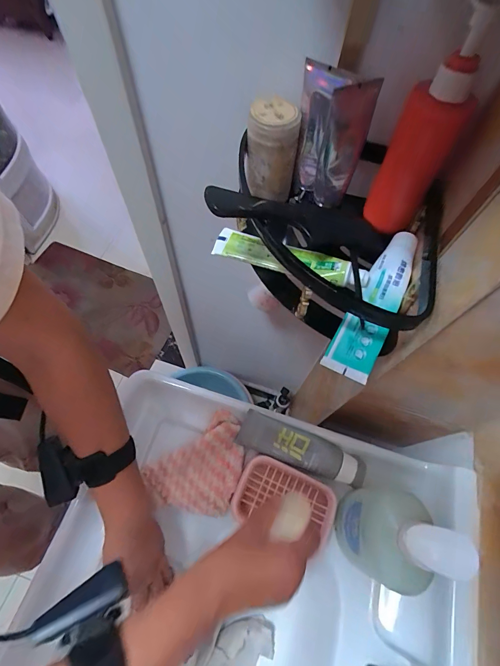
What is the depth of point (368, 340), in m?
0.315
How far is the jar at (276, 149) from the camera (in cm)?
36.1
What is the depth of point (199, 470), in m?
0.430
